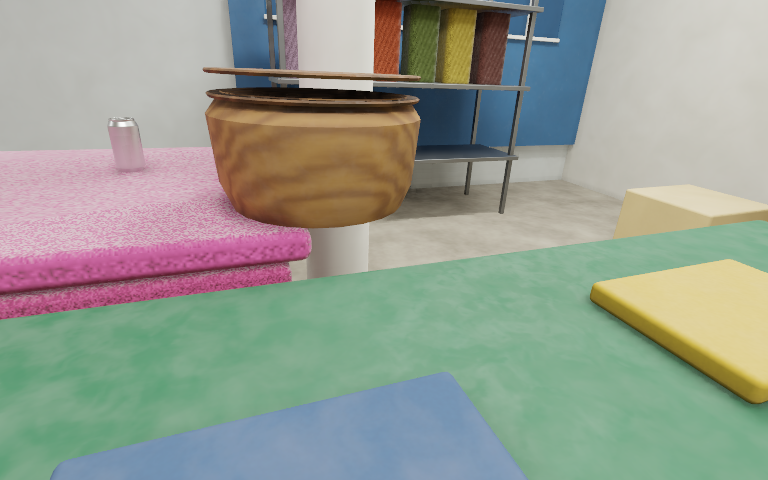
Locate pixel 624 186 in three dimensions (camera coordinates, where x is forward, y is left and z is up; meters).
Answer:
(3.767, -2.262, 0.503)

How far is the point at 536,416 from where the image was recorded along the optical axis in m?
0.353

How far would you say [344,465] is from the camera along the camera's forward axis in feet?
0.890

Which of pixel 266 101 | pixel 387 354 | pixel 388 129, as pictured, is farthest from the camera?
pixel 388 129

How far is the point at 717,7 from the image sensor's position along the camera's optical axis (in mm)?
2922

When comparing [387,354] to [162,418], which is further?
[387,354]

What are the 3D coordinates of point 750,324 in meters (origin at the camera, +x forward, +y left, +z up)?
(0.448, -0.410, -0.094)

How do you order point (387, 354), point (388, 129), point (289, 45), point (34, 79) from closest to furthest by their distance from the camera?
point (387, 354) → point (388, 129) → point (289, 45) → point (34, 79)

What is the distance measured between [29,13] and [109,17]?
0.431 meters

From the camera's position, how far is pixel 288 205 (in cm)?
68.2

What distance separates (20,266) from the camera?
1.872ft

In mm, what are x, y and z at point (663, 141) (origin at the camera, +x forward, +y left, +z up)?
(3384, -2361, 832)

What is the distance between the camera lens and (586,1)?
3686 millimetres

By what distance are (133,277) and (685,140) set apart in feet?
12.864

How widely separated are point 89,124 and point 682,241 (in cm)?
344.5

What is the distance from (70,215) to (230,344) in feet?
1.740

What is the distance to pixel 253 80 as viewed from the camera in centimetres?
299.6

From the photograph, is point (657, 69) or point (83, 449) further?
point (657, 69)

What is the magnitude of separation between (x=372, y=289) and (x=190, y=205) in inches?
18.72

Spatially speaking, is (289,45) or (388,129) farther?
(289,45)

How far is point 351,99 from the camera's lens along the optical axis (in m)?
0.651

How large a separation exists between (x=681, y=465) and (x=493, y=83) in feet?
10.007

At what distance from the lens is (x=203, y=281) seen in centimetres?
66.1
